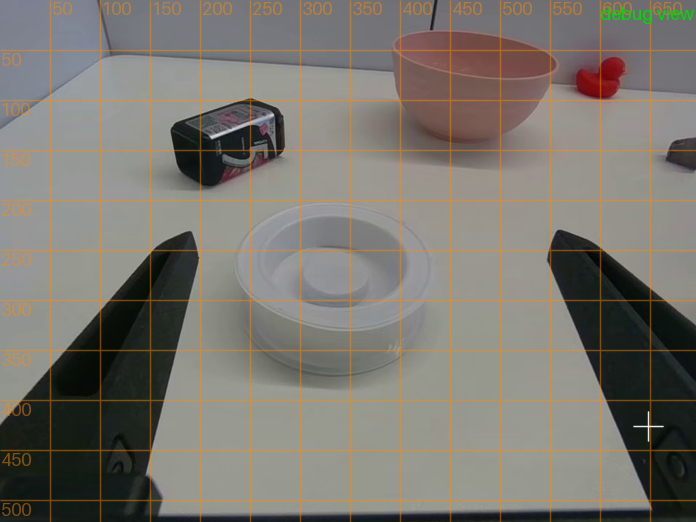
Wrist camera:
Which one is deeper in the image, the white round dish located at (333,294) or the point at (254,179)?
The point at (254,179).
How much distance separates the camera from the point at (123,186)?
Approximately 35.5cm.
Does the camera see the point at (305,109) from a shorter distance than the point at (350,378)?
No.
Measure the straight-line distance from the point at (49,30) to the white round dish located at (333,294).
Approximately 45.4cm.
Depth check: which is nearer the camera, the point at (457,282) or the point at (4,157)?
The point at (457,282).
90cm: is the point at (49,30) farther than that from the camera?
No.
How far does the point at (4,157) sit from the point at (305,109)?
Approximately 27.3cm.
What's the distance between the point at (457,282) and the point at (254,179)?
Approximately 18.2cm.
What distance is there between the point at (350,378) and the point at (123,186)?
Approximately 24.3cm.
